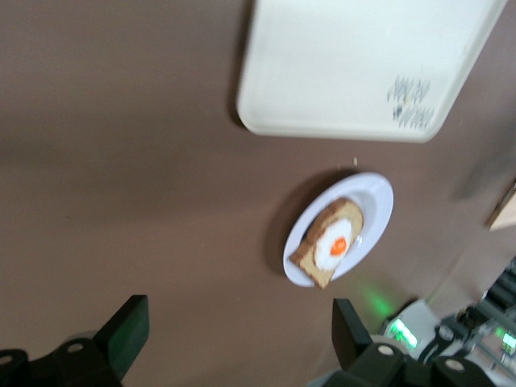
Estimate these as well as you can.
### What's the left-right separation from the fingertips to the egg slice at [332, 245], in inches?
right by 4.8 inches

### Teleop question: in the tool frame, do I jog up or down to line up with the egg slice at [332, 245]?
down

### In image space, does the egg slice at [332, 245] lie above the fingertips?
yes

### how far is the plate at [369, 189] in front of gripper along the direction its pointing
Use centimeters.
approximately 32.8 centimeters

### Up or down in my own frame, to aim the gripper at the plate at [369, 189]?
up

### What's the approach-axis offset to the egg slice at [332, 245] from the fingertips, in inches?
approximately 12.5 inches

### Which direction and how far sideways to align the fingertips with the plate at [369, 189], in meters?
right by 0.180 meters

